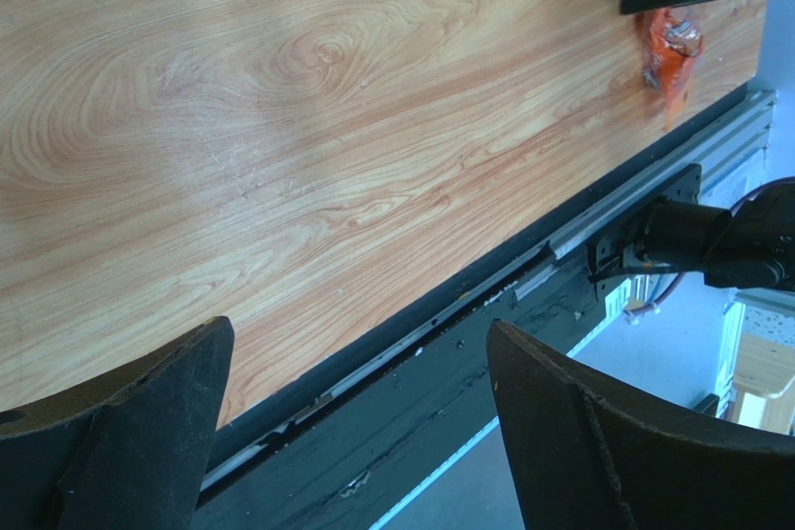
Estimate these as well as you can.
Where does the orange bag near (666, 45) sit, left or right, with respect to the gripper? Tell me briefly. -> Right, as far as I can tell.
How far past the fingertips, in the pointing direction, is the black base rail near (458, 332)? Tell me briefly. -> 11.7 cm ahead.
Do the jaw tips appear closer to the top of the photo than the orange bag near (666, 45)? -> No.
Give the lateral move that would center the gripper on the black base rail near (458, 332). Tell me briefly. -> 7.4 cm right, more or less.
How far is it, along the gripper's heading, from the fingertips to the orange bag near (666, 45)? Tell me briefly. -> 34.3 cm.
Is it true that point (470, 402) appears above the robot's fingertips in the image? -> No.
